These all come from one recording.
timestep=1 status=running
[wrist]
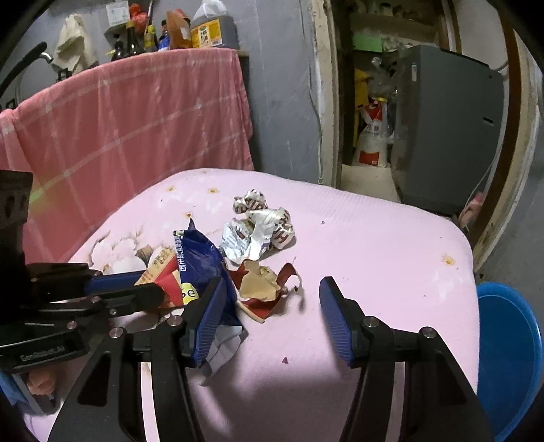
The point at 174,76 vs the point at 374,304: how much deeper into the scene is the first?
7.0 in.

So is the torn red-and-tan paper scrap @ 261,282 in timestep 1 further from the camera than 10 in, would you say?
No.

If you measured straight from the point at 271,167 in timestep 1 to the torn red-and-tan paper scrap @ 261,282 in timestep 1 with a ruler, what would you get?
25.6 in.

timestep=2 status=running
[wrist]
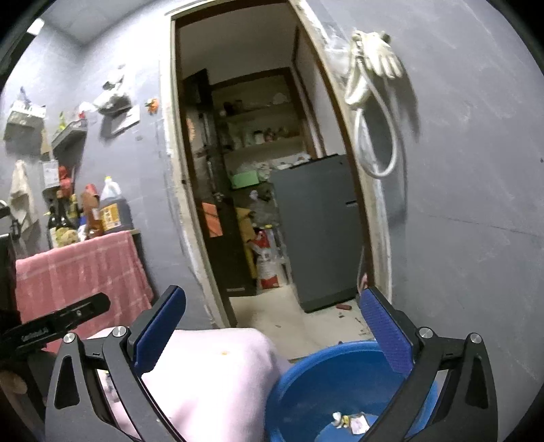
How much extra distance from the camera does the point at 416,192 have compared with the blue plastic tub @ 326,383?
10.3 in.

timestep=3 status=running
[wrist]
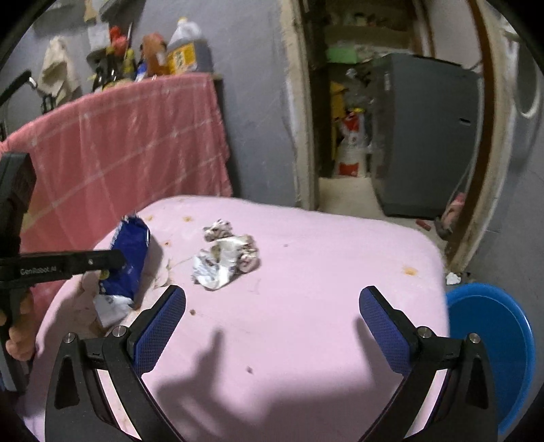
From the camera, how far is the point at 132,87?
10.6 in.

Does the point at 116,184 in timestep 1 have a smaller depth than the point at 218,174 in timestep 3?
Yes.

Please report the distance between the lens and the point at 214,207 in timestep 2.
61.6 in.

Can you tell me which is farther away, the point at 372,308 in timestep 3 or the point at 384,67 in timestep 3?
The point at 384,67 in timestep 3.

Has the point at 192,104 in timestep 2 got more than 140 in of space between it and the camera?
No.

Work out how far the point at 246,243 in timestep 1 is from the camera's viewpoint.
7.2 in.

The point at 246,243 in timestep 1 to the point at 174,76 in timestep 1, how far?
14.5 in.

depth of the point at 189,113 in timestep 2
58.4 in.

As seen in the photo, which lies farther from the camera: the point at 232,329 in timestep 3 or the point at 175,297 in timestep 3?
The point at 232,329 in timestep 3.

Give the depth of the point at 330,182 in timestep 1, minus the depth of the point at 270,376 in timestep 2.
16.2 in.

